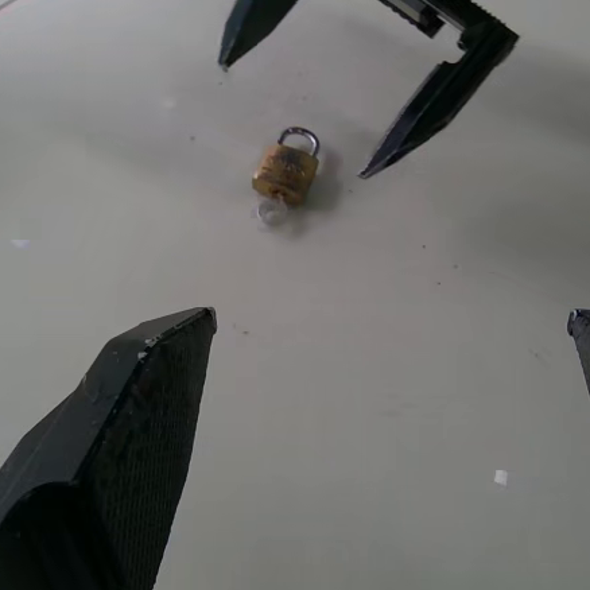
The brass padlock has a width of 2.2 centimeters.
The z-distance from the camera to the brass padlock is 22.4 centimeters.
